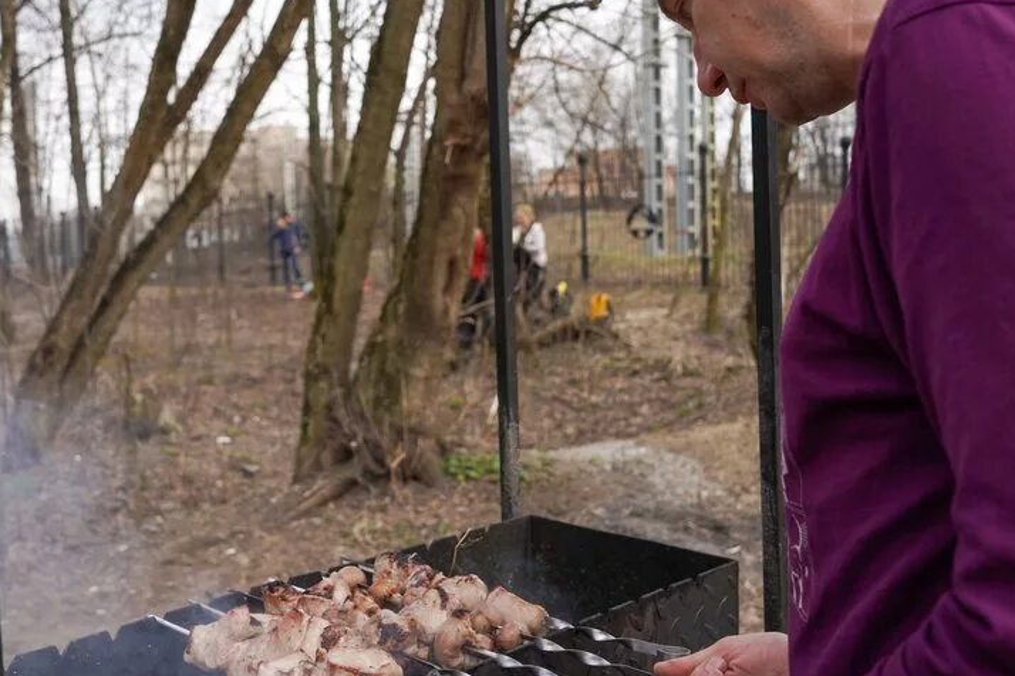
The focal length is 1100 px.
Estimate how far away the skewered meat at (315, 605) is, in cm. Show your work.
Opposite edges: (262, 595), (380, 609)
Physical size ≈ 29.0 cm
Apparent size = √((380 − 262)² + (609 − 595)²) = 119 px
Distance = focal length × physical size / apparent size = 1100 × 29.0 / 119 = 268.1 cm
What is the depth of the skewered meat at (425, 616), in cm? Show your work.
Opposite edges: (413, 599), (440, 631)
Physical size ≈ 9.8 cm
Apparent size = √((440 − 413)² + (631 − 599)²) = 42 px
Distance = focal length × physical size / apparent size = 1100 × 9.8 / 42 = 256.7 cm
